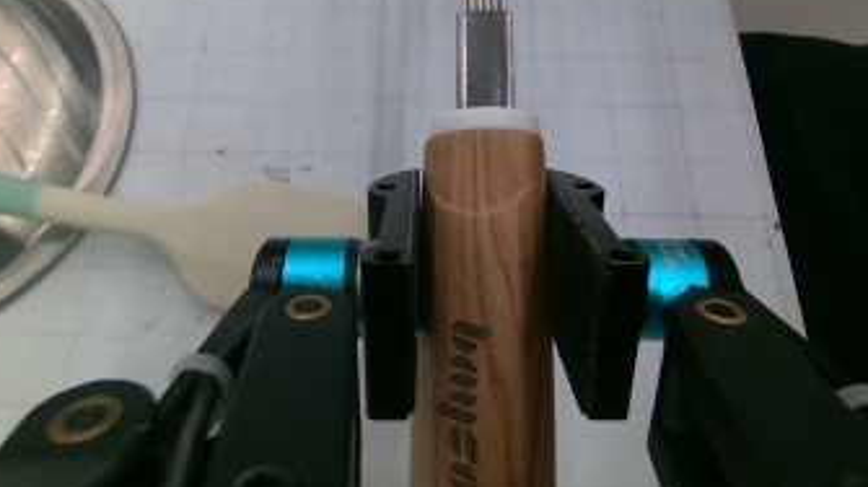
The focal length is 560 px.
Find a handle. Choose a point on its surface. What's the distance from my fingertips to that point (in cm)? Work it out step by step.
Where the fingertips would meet: at (473, 229), depth ≈ 11.4 cm
Handle: at (483, 415), depth ≈ 7.4 cm
Forward = object depth - fingertip depth = 7.4 - 11.4 = -4.0 cm
Right of the fingertips ≈ -0.2 cm
Down from the fingertips ≈ 2.2 cm
Straight-line distance = √(forward² + right² + down²) = √((-4.0)² + (-0.2)² + 2.2²) = 4.6 cm
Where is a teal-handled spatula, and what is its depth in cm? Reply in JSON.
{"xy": [208, 234], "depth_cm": 16.5}
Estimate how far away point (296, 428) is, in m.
0.05
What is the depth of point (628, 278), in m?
0.07
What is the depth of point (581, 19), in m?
0.21
